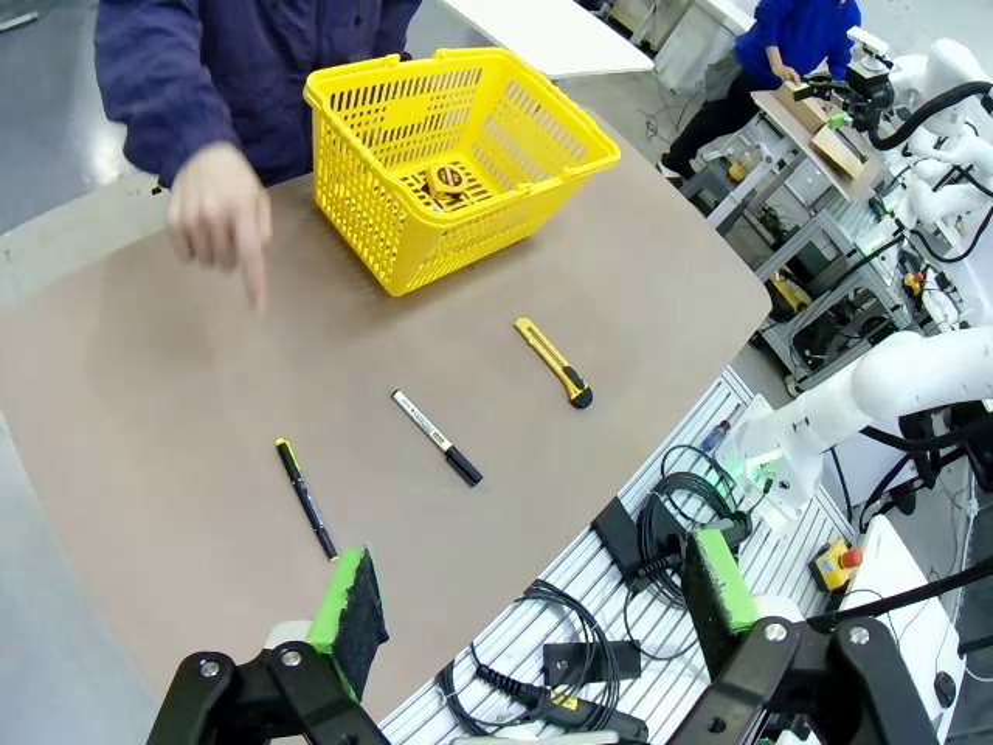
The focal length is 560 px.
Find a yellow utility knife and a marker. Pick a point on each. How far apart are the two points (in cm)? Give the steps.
Yellow utility knife: pixel (581, 395), depth ~ 71.5 cm
Marker: pixel (453, 457), depth ~ 60.8 cm
Difference in the image plane ~ 16.8 cm
Depth difference = 71.5 - 60.8 = 10.7 cm
Total distance = sqrt(difference in the image plane**2 + depth difference**2) = sqrt(16.8**2 + 10.7**2) = 19.9 cm
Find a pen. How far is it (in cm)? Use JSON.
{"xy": [287, 457], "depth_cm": 53.4}
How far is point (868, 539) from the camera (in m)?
0.978
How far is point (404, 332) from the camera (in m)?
0.668
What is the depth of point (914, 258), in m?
1.956
